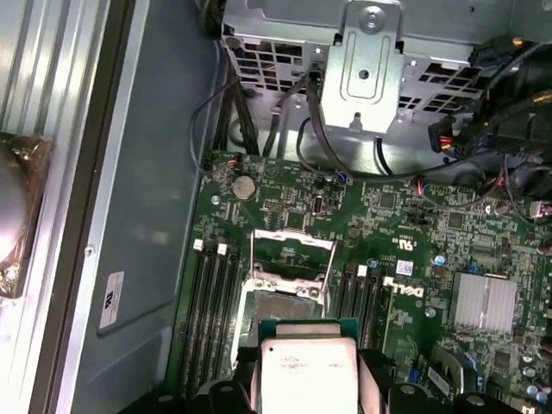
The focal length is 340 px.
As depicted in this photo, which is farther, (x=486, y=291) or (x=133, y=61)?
(x=486, y=291)

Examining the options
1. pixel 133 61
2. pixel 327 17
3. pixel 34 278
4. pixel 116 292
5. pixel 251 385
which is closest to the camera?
pixel 251 385

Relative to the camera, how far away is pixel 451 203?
0.937 feet

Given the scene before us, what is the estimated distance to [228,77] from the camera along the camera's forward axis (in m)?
0.307

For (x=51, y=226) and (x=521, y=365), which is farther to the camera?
(x=51, y=226)

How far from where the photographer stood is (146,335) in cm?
24.5

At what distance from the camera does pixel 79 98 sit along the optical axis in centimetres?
34.1

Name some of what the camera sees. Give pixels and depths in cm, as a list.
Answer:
- cpu cover (293, 235): 24.4 cm

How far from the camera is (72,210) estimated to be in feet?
0.502

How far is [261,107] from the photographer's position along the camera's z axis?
0.321m

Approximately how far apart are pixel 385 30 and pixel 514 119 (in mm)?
99

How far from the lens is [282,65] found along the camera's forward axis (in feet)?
0.854

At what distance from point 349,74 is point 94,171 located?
0.159 m

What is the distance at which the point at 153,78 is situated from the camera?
193 millimetres

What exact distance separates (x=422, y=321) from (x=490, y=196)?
4.66 inches

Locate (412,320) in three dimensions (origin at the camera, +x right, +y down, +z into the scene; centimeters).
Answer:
(11.3, 9.0, 28.1)

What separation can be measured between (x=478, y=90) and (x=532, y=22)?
48 mm

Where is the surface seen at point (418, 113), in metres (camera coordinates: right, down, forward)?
(0.127, -0.088, 0.302)
